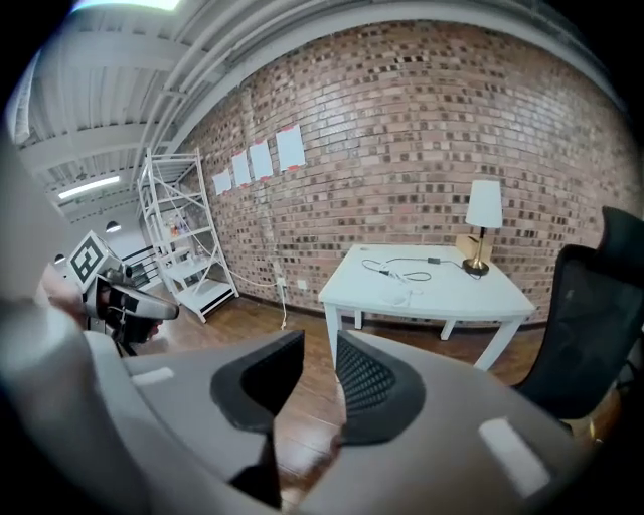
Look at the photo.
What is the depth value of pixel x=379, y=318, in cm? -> About 118.4cm.
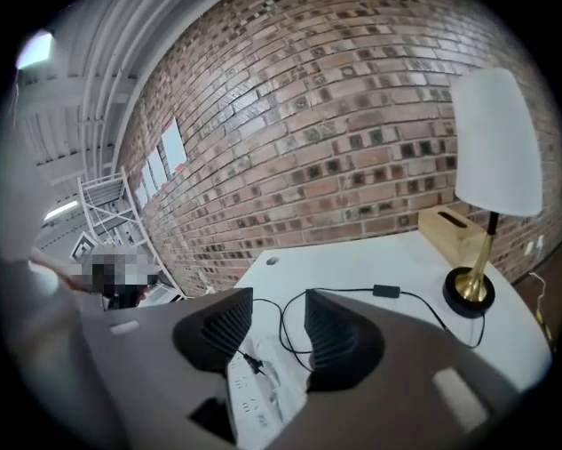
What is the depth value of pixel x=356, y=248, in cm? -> About 43.3cm.
